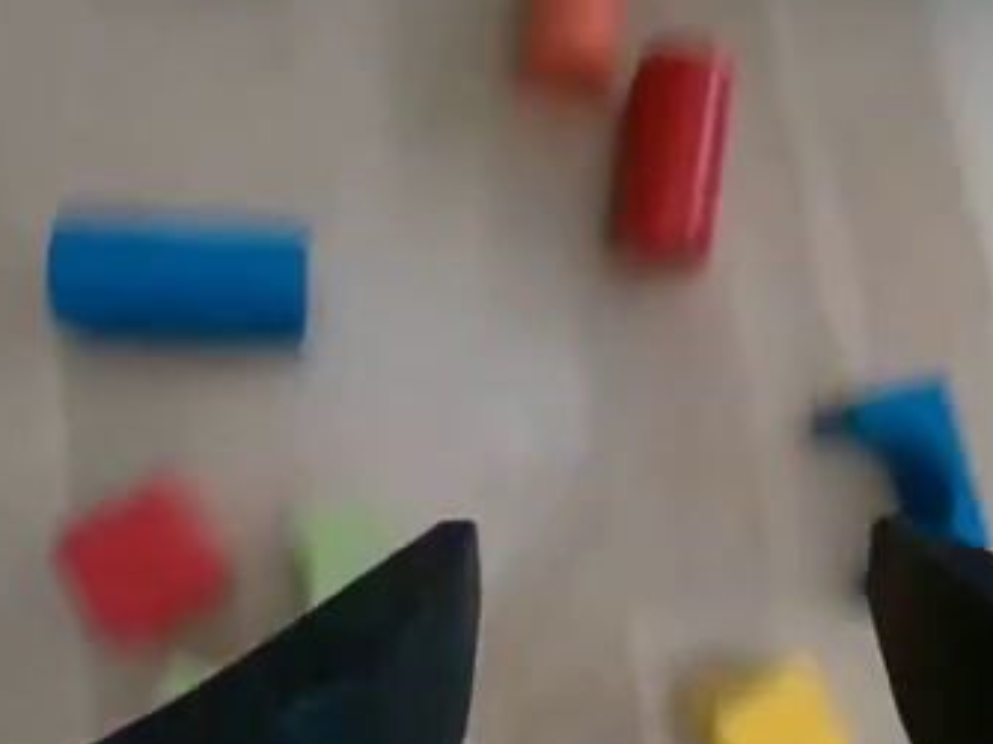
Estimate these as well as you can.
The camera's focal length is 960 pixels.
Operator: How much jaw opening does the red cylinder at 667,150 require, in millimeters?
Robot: 32
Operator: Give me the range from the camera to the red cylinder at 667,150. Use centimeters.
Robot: 27.5
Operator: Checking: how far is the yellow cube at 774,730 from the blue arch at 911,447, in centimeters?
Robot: 9.0
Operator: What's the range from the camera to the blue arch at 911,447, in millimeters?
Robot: 276
